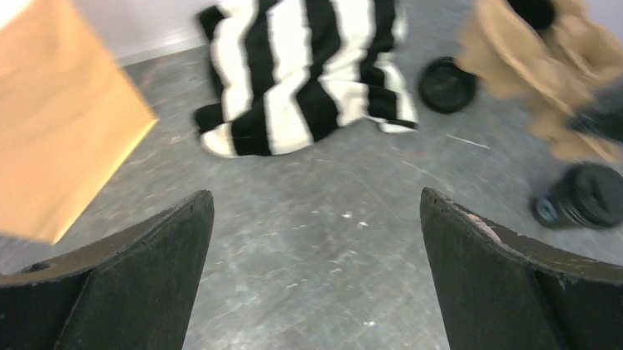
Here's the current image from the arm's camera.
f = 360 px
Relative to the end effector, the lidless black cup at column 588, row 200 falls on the right.
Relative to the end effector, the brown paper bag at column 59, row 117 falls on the left.
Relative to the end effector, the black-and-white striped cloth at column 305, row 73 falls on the left.
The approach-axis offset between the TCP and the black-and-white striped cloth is 33.2 cm.
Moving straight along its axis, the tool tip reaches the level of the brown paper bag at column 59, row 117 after 18.6 cm.
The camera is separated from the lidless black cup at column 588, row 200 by 43.3 cm.
